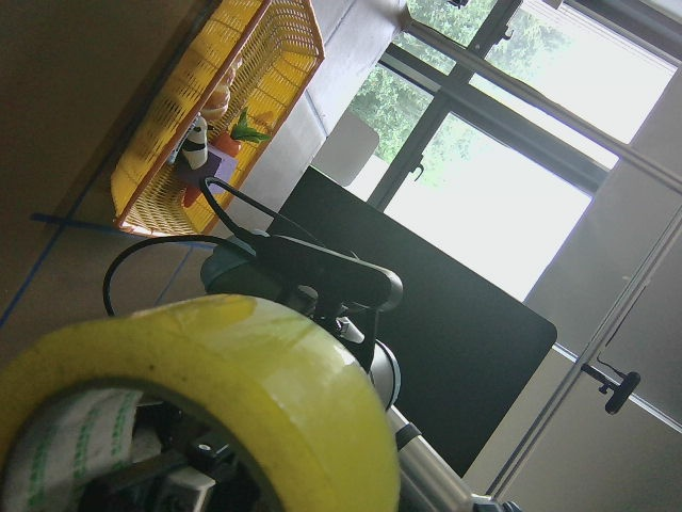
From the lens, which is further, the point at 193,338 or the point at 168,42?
the point at 168,42

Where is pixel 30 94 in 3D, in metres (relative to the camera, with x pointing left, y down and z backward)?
(0.292, -0.154, -0.462)

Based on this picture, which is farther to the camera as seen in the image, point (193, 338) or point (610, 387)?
point (610, 387)

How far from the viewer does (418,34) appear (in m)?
1.398

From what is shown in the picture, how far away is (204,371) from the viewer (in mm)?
155

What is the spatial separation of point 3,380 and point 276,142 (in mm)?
954

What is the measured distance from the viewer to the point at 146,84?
0.601 meters

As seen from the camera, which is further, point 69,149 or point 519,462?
point 519,462

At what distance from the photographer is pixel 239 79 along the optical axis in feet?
2.532

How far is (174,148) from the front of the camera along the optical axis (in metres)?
0.601

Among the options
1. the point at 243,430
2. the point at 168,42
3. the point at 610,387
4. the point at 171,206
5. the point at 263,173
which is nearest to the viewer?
the point at 243,430

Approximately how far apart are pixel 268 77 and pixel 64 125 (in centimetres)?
40.3

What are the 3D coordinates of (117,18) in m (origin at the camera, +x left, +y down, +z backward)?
(0.227, -0.244, -0.502)

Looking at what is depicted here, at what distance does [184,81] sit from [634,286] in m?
1.206

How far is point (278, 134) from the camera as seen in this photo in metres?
1.075

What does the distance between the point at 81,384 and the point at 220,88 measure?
545mm

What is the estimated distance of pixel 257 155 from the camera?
871mm

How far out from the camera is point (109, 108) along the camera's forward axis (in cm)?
56.7

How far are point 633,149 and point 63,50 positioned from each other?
4.289ft

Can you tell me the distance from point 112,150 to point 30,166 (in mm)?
116

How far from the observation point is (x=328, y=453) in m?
0.153

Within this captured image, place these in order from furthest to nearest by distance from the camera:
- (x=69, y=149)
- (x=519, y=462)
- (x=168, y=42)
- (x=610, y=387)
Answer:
(x=519, y=462)
(x=610, y=387)
(x=168, y=42)
(x=69, y=149)

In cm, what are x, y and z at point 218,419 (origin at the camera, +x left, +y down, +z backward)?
(3.8, 4.9, -15.2)
